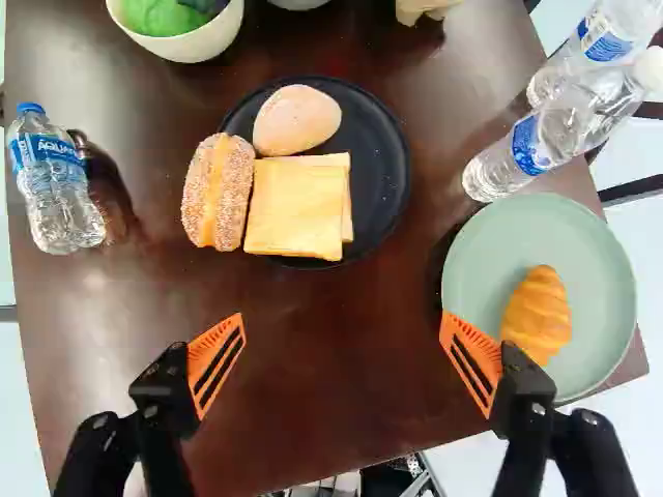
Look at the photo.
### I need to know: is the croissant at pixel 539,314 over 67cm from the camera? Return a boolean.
false

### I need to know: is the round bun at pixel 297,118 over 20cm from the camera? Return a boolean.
true

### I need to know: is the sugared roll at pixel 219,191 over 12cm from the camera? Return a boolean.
true

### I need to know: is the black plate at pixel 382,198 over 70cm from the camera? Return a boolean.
false

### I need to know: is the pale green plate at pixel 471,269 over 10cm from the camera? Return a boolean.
true

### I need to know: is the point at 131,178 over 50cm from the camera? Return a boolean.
false

